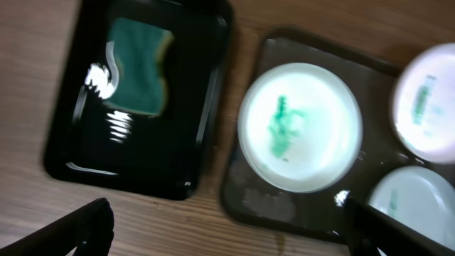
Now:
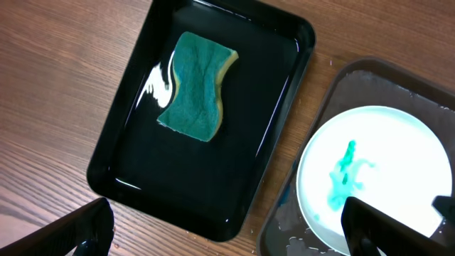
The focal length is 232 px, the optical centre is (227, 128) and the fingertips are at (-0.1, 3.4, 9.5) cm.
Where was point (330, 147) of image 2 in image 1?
[264, 104]
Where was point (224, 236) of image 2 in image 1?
[186, 195]
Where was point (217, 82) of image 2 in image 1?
[155, 60]
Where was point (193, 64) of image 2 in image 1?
[130, 47]
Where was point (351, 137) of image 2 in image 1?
[281, 93]
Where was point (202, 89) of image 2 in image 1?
[142, 68]
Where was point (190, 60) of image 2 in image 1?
[127, 43]
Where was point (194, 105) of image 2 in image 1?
[138, 84]
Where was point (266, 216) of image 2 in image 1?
[221, 175]
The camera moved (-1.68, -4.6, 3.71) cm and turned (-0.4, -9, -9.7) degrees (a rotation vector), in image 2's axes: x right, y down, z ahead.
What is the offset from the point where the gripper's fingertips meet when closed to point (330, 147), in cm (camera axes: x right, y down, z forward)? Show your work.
In image 1: (264, 104)
Lens distortion: small
With the camera's turn undone = (264, 104) rotated by (0.4, 9, 9.7) degrees = (306, 111)
Shift in y = 111 − 147 = -36 px
Pixels from centre = 111 − 128 = -17 px
Depth = (focal length × move down − pixels from centre × move ahead) ÷ shift = (232 × (-4.6) − (-17) × 3.71) ÷ (-36) = (-1067.2 − (-63.07)) ÷ (-36) = -1004.13 ÷ (-36) = 27.9 cm
Right of the camera = (x − centre x) × depth ÷ focal length = (330 − 227) × 27.9 ÷ 232 = 12.4 cm
Down from the camera = (y − centre y) × depth ÷ focal length = (147 − 128) × 27.9 ÷ 232 = 2.3 cm
From the fingertips = (right, down, depth) − fingertips = (12.4, 2.3, 27.9) − (-0.1, 3.4, 9.5) = (12.5, -1.1, 18.4) cm
Would the fingertips close on that exact spot? no
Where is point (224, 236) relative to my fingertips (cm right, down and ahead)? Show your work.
In image 1: (186, 195)
Lens distortion: small
With the camera's turn undone = (186, 195) rotated by (0.4, 9, 9.7) degrees = (212, 187)
Shift in y = 187 − 236 = -49 px
Pixels from centre = 187 − 128 = 59 px
Depth = (focal length × move down − pixels from centre × move ahead) ÷ shift = (232 × (-4.6) − 59 × 3.71) ÷ (-49) = (-1067.2 − 218.89) ÷ (-49) = -1286.09 ÷ (-49) = 26.2 cm
Right of the camera ≈ -0.4 cm
Down from the camera ≈ 12.4 cm
From the fingertips = (right, down, depth) − fingertips = (-0.4, 12.4, 26.2) − (-0.1, 3.4, 9.5) = (-0.3, 9.0, 16.7) cm
Would the fingertips close on that exact spot? no
